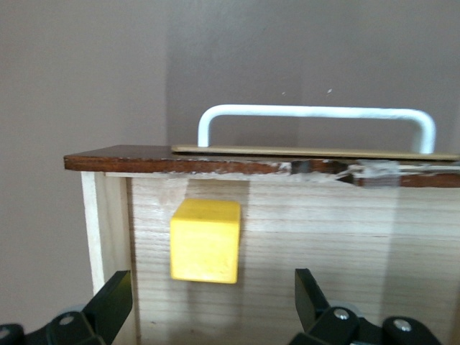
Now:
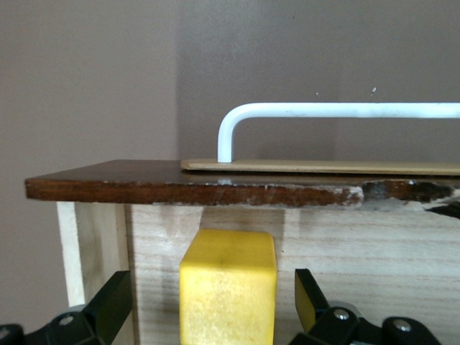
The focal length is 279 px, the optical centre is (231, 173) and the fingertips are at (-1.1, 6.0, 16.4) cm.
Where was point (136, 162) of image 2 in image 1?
[136, 147]
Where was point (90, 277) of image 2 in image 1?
[104, 230]
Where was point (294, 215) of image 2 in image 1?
[256, 188]
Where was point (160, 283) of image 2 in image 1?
[154, 241]
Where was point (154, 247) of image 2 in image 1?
[149, 213]
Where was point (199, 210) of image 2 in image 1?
[184, 184]
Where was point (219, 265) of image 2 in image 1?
[198, 219]
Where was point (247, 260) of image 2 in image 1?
[219, 217]
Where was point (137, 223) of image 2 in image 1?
[136, 194]
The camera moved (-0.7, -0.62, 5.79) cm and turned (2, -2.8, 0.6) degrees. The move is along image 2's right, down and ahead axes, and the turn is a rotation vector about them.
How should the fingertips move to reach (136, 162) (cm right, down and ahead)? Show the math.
Match in image 1: (136, 147)
Lens distortion: small
Without the rotation = (136, 147) rotated by (-2, 2.8, -0.6) degrees = (151, 158)
Disparity in x = 151 − 136 = 15 px
Pixels from centre = 151 − 231 = -80 px
Depth = (focal length × move right − pixels from centre × move ahead) ÷ disparity = (279 × (-0.7) − (-80) × 5.79) ÷ 15 = (-195.3 − (-463.2)) ÷ 15 = 267.9 ÷ 15 = 17.9 cm
Right of the camera = (x − centre x) × depth ÷ focal length = (136 − 231) × 17.9 ÷ 279 = -6.1 cm
Down from the camera = (y − centre y) × depth ÷ focal length = (162 − 173) × 17.9 ÷ 279 = -0.7 cm
From the fingertips = (right, down, depth) − fingertips = (-6.1, -0.7, 17.9) − (-1.1, 6.0, 16.4) = (-5.0, -6.7, 1.5) cm
Is that point where the fingertips would close? no
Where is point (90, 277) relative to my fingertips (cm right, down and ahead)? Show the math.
Match in image 1: (104, 230)
Lens distortion: small
Without the rotation = (104, 230) rotated by (-2, 2.8, -0.6) degrees = (120, 240)
Disparity in y = 240 − 277 = -37 px
Pixels from centre = 240 − 173 = 67 px
Depth = (focal length × move down − pixels from centre × move ahead) ÷ disparity = (279 × (-0.62) − 67 × 5.79) ÷ (-37) = (-172.98 − 387.93) ÷ (-37) = -560.91 ÷ (-37) = 15.2 cm
Right of the camera = (x − centre x) × depth ÷ focal length = (90 − 231) × 15.2 ÷ 279 = -7.7 cm
Down from the camera = (y − centre y) × depth ÷ focal length = (277 − 173) × 15.2 ÷ 279 = 5.7 cm
From the fingertips = (right, down, depth) − fingertips = (-7.7, 5.7, 15.2) − (-1.1, 6.0, 16.4) = (-6.6, -0.3, -1.2) cm
Is that point where the fingertips would close? no
